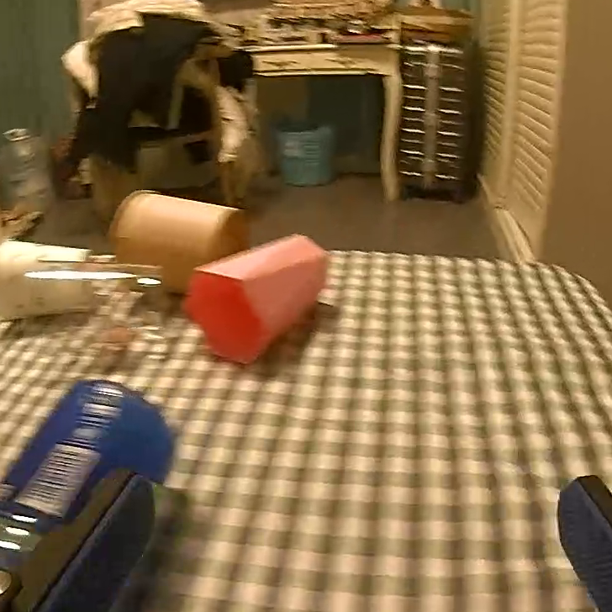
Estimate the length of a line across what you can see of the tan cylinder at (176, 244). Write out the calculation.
True span ≈ 6.9 cm
Edges: (168, 288), (186, 199)
Span in pixels = √((186 - 168)² + (288 - 199)²) = 91 px
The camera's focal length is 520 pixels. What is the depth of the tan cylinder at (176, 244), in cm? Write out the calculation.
Depth = focal length · true span / span in pixels = 520 · 6.9 / 91 = 39.4 cm
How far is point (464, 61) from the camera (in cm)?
191.1
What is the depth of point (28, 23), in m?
2.341
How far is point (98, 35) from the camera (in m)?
1.283
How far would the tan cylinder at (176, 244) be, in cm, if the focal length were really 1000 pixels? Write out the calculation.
Depth = focal length · true span / span in pixels = 1000 · 6.9 / 91 = 75.8 cm
